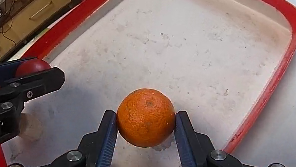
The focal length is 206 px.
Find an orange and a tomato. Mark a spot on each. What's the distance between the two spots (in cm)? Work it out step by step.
Orange: pixel (146, 117), depth ≈ 10.9 cm
Tomato: pixel (30, 67), depth ≈ 15.6 cm
Offset in the image plane ≈ 10.1 cm
Depth offset = 15.6 − 10.9 = 4.7 cm
Distance = √(offset in the image plane² + depth offset²) = √(10.1² + 4.7²) = 11.1 cm
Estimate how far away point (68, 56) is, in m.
0.222
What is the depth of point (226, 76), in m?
0.164
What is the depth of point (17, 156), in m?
0.164
